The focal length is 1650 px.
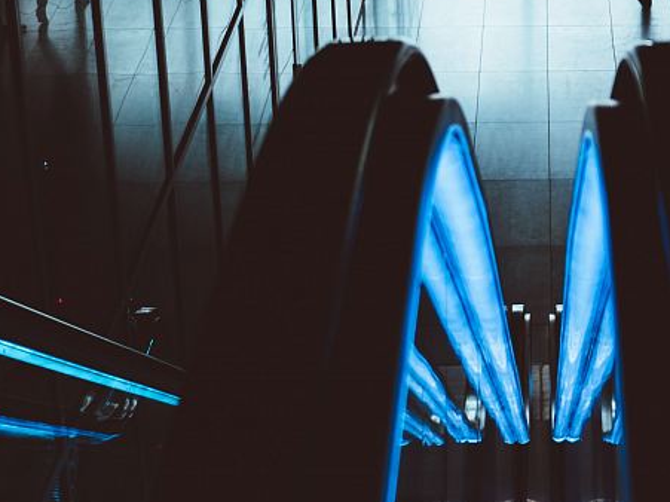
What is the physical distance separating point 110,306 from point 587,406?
2.83 meters

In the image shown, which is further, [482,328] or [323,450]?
[482,328]

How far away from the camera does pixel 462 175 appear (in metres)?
4.50

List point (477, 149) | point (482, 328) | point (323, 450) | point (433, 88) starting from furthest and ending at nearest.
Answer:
point (477, 149)
point (482, 328)
point (433, 88)
point (323, 450)

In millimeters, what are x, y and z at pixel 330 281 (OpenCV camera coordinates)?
(-6, 51, 2791)

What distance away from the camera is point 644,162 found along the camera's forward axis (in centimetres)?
300

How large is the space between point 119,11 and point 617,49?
7294 mm

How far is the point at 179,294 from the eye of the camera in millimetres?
9793

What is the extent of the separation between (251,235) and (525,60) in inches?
507

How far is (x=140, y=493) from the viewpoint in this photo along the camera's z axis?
25.9ft

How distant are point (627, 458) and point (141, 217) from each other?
7024 millimetres

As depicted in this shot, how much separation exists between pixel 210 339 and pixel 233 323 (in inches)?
2.0

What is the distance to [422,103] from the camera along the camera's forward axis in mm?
3405

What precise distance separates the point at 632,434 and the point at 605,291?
337 cm

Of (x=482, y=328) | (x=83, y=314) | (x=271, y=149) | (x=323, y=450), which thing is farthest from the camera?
(x=83, y=314)

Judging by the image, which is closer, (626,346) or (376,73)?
(626,346)

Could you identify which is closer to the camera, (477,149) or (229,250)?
(229,250)

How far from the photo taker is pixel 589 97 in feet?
46.8

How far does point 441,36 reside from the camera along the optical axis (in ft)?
53.6

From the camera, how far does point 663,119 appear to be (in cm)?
305

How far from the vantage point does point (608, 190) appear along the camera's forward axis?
9.79 ft

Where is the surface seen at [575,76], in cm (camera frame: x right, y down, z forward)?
(219, -159, 1494)

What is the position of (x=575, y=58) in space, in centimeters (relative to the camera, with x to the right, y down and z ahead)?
(225, -180, 1533)
